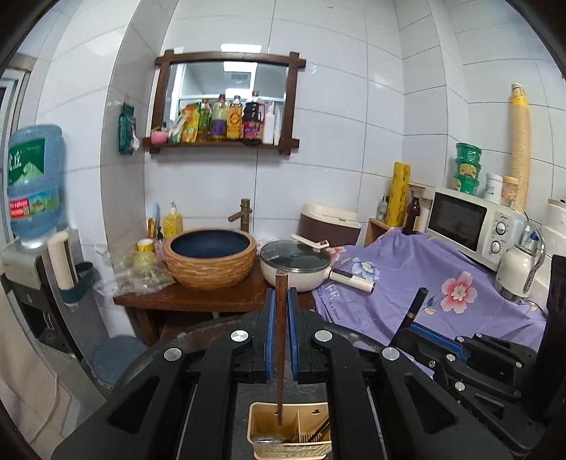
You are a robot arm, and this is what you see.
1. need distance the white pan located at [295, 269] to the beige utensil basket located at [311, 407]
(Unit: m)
About 0.52 m, straight-line.
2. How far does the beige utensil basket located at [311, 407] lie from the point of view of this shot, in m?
Around 0.25 m.
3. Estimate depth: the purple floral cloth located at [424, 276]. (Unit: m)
Roughly 0.78 m from the viewpoint.
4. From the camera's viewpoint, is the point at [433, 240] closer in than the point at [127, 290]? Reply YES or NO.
NO
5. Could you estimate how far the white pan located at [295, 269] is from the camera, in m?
The depth is 0.76 m.
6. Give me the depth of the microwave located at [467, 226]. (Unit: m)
Its depth is about 0.66 m.
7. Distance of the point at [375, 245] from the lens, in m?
That's 1.06 m.
